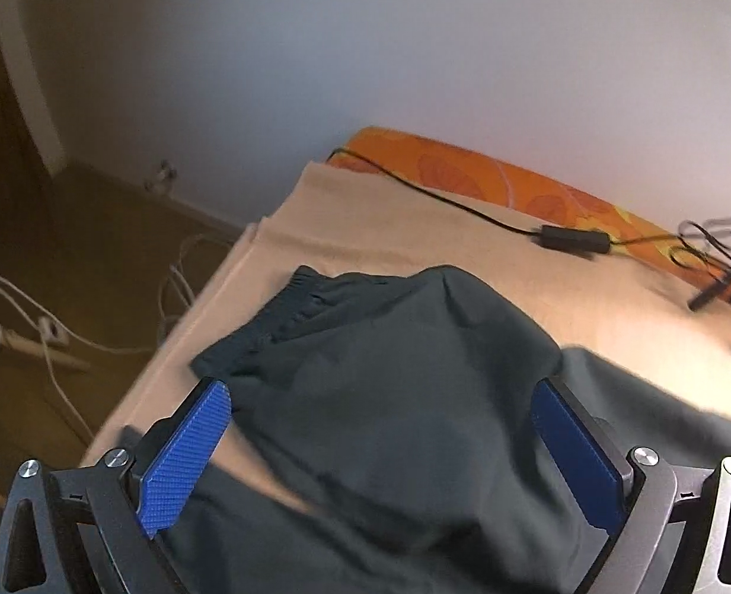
How far is the floor at pixel (107, 275) from where the picture was taken in centimeters? No need to be exact. -> 71 cm
Estimate the distance between the camera and the orange patterned sheet at pixel (484, 177). (in centimeters) No need to be exact. -> 35 cm
Which of the beige blanket at pixel (389, 230) and the dark pants at pixel (418, 414) is at the front, depth-wise? -> The dark pants
depth check: the point at (227, 24) beyond the point at (353, 561)? -> Yep
In this picture, how far from the camera is the point at (440, 116) in centimeters? No need to be exact. -> 36 cm
